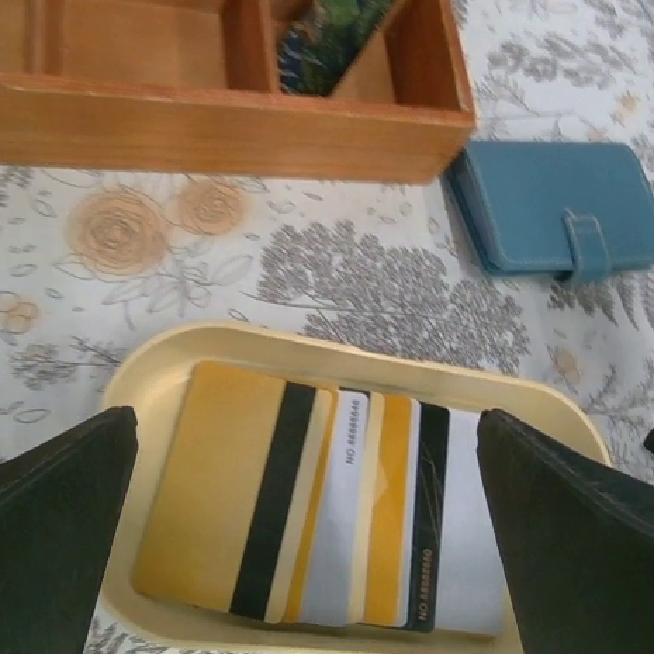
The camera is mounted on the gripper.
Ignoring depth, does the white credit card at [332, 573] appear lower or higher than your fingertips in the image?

Lower

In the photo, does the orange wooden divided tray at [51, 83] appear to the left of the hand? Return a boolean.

True

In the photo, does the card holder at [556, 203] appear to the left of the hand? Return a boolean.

False

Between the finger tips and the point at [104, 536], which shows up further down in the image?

The point at [104, 536]

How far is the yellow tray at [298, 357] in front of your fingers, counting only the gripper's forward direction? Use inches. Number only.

2.4

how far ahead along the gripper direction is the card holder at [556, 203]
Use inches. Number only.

6.0

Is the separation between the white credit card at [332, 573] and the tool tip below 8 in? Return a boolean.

True

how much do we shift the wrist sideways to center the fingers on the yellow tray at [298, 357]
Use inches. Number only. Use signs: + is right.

-0.2

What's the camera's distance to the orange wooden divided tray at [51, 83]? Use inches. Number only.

8.1

